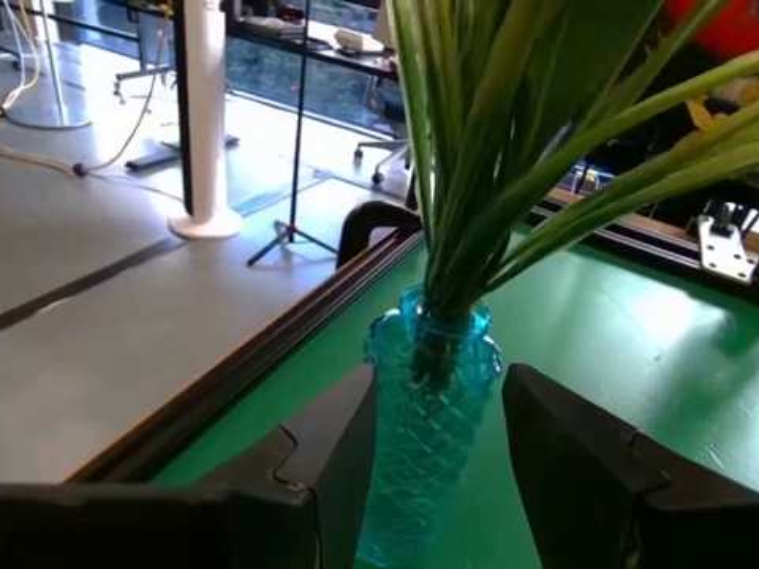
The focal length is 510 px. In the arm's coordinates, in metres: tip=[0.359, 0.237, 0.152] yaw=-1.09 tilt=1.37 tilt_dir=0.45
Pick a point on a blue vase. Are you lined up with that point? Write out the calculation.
Blue vase: pixel (435, 356)
Where the gripper would land if lowered straight down: below the image
Error right in the image ≈ 0.006 m
Error up in the image ≈ 0.037 m
Image right, in the arm's axes = (cos(yaw), sin(yaw)) = (cos(-1.09), sin(-1.09)) = (0.462, -0.887)
Image up, in the arm's axes = (-sin(yaw), cos(yaw)) = (0.887, 0.462)
Move = error right * image right + error up * image up = 0.006 * (0.462, -0.887) + 0.037 * (0.887, 0.462) = (0.036, 0.012) m
Goal = tip + move = (0.359, 0.237) + (0.036, 0.012) = (0.395, 0.249) m
Length of the move = sqrt(0.036^2 + 0.012^2) = 0.038 m
Lined up (within 0.02 m)? 0.038 >= 0.02, so no
